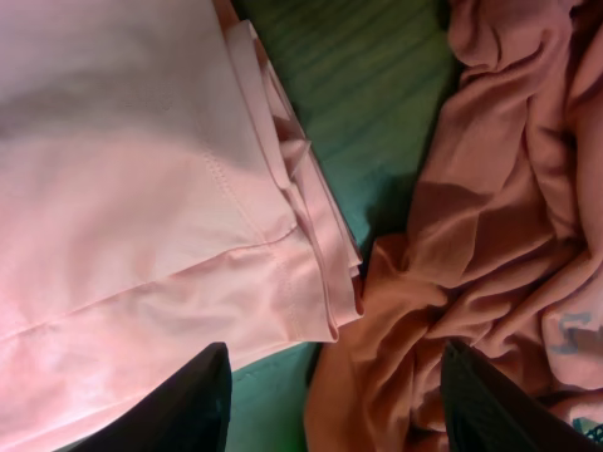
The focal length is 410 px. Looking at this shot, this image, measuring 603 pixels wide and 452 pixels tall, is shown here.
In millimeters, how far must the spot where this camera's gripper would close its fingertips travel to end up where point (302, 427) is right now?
169

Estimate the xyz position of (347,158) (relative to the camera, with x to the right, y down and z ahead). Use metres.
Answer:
(0.020, -0.029, 0.175)

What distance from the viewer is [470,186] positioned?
17.2 cm

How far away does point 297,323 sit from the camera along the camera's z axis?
0.204 m

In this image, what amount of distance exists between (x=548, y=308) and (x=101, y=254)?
21.4cm

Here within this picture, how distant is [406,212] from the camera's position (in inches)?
7.47

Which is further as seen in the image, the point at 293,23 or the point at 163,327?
the point at 163,327

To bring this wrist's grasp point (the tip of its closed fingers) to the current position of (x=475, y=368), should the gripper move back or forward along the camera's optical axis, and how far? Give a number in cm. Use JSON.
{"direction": "back", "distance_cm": 2.0}

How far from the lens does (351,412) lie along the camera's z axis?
20.3cm

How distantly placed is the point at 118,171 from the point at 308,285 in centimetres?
9.5

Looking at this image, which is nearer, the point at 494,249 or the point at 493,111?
the point at 493,111

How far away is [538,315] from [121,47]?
0.227 metres

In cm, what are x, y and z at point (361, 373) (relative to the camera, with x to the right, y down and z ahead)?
(3.0, 7.4, 20.3)

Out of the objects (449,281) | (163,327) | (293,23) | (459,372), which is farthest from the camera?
(163,327)

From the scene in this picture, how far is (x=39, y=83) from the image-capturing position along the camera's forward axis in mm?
151

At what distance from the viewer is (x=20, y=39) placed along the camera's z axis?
145mm

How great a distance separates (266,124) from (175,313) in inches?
3.93

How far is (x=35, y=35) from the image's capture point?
0.145 meters

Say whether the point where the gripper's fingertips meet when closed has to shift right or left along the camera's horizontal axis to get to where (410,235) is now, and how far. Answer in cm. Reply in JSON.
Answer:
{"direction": "right", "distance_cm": 4.1}

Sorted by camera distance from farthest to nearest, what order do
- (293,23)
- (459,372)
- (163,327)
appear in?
(163,327)
(293,23)
(459,372)

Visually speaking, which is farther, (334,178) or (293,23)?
(334,178)

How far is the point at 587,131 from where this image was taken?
153mm

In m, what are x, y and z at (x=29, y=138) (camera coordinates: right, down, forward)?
(-0.101, -0.032, 0.158)

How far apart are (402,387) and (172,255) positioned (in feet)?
0.424

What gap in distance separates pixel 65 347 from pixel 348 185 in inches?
6.00

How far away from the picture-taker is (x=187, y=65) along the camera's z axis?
15.3 centimetres

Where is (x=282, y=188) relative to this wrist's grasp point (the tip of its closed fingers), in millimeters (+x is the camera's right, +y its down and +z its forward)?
(-15, -50, 83)
